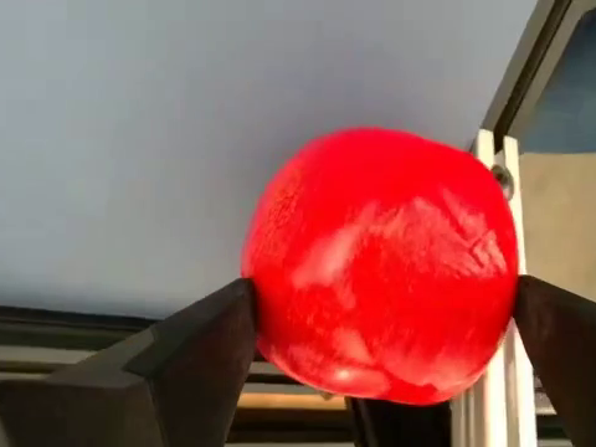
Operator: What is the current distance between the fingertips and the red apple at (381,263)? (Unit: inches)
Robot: 0.9 in.
